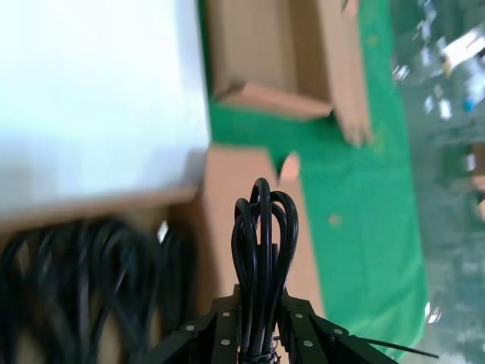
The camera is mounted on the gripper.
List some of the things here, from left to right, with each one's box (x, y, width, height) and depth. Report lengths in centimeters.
- cardboard box: [0, 146, 324, 218]; 32.5 cm
- white board: [0, 0, 209, 215]; 26.2 cm
- cardboard box: [205, 0, 166, 144]; 46.7 cm

